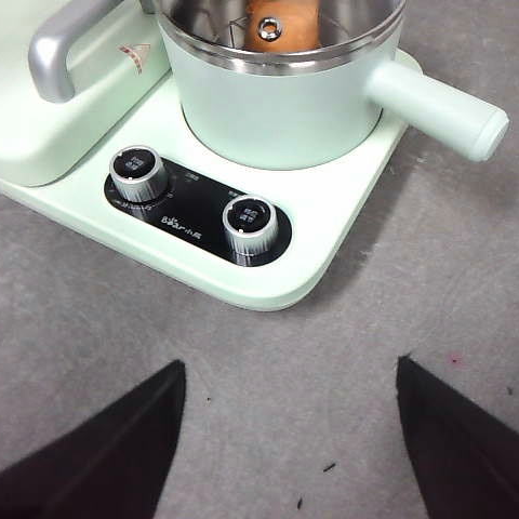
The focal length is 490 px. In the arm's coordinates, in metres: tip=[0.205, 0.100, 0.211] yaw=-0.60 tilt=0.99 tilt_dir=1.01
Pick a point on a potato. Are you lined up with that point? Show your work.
Potato: pixel (285, 27)
Going straight down, the gripper lands at: (309, 505)
Offset right in the picture ≈ -0.006 m
Offset up in the picture ≈ 0.237 m
Picture right, in the arm's axes = (cos(yaw), sin(yaw)) = (cos(-0.60), sin(-0.60)) = (0.825, -0.565)
Picture up, in the arm's axes = (-sin(yaw), cos(yaw)) = (0.565, 0.825)
Move = offset right × picture right + offset up × picture up = -0.006 × (0.825, -0.565) + 0.237 × (0.565, 0.825) = (0.129, 0.199) m
New position = tip + move = (0.205, 0.100) + (0.129, 0.199) = (0.334, 0.299) m
Length of the move = √(0.129² + 0.199²) = 0.237 m
Lined up (within 0.02 m)? 0.237 ≥ 0.02, so no
